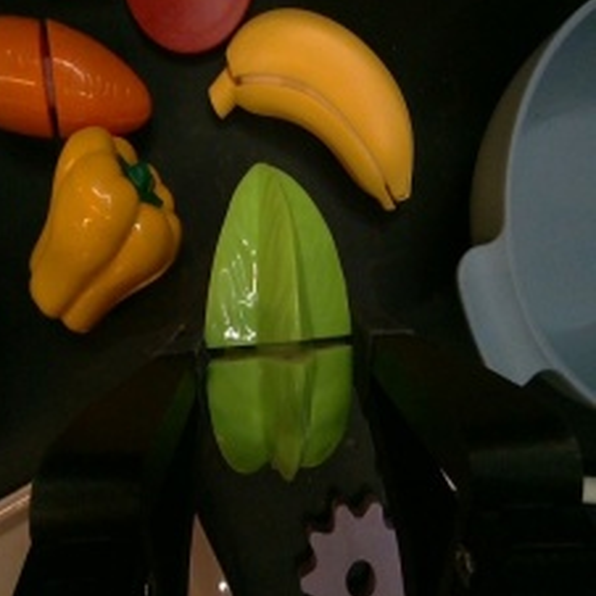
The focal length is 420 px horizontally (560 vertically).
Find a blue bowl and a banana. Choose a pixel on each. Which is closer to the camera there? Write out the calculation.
Blue bowl: pixel (541, 209), depth ≈ 19.5 cm
Banana: pixel (330, 90), depth ≈ 16.9 cm
Depths: 16.9 < 19.5
Answer: banana
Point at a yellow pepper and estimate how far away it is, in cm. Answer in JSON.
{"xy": [101, 222], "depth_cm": 14.4}
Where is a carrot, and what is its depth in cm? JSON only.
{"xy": [38, 72], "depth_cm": 16.0}
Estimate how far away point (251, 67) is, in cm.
17.1
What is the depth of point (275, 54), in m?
0.169
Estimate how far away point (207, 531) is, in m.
0.186
